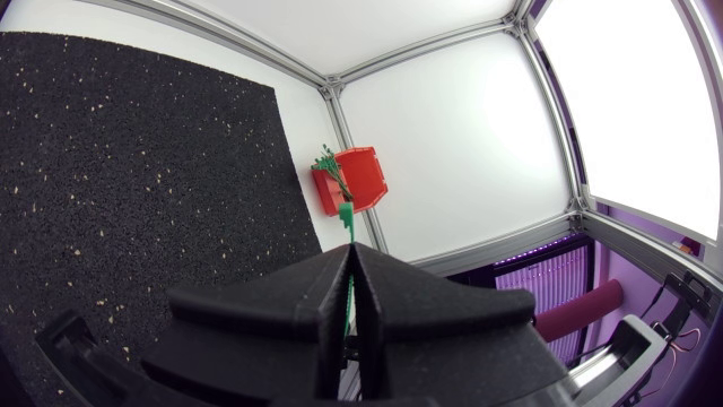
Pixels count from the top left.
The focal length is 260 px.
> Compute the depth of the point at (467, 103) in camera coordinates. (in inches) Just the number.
30.0
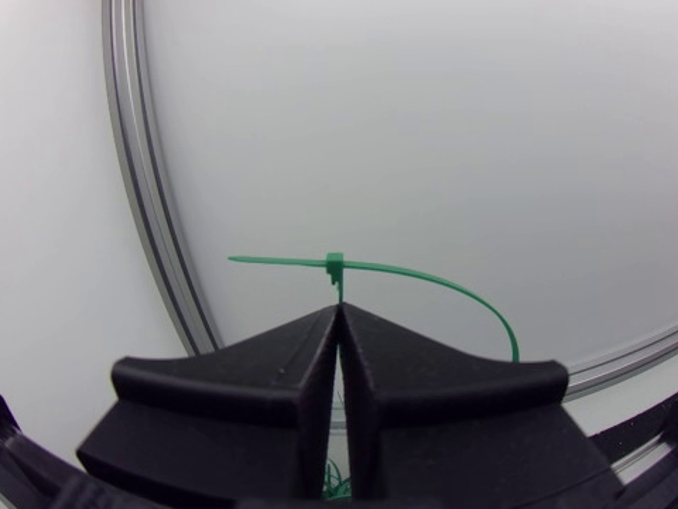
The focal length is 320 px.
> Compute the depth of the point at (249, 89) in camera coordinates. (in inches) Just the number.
11.7
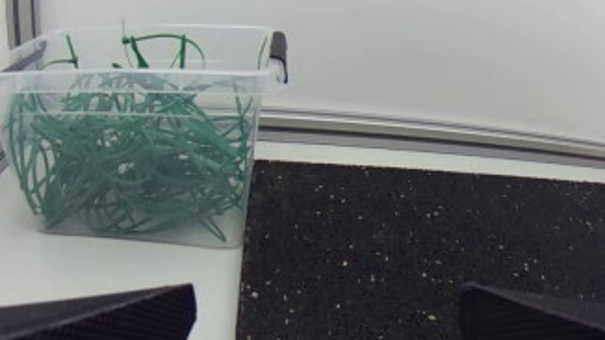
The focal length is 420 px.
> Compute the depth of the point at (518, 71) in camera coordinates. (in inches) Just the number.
24.0
